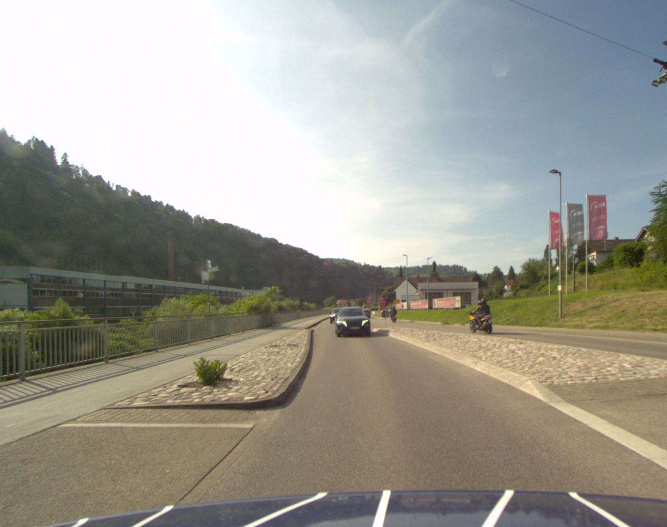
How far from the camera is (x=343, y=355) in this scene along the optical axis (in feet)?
41.2

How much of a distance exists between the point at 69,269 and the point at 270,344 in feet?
263

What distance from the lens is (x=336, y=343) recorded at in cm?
1727

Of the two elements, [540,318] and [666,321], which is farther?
[540,318]

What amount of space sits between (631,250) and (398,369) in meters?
70.2

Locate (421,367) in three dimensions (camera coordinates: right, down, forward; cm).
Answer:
(229, 266, 880)

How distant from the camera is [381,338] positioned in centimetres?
1818

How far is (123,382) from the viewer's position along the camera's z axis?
28.1 ft

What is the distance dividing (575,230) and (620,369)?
23132 mm

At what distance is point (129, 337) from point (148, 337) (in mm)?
964

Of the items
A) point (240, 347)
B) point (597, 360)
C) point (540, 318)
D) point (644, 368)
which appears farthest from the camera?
point (540, 318)

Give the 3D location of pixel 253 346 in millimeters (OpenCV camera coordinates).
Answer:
(-3262, 3565, 15773)

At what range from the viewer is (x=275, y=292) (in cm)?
3092

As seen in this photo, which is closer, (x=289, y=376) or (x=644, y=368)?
(x=644, y=368)

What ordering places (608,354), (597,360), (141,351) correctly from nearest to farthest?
(597,360)
(608,354)
(141,351)

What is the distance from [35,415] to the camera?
6.16 m

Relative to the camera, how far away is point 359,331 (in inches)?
749

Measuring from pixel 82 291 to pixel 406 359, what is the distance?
9094cm

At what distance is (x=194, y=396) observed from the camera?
7.03 meters

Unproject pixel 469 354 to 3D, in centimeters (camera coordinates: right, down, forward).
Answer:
(385, 254, 949)

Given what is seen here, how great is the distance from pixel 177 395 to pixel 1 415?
2356 millimetres

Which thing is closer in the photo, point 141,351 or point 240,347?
point 141,351

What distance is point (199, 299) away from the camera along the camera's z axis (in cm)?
8250
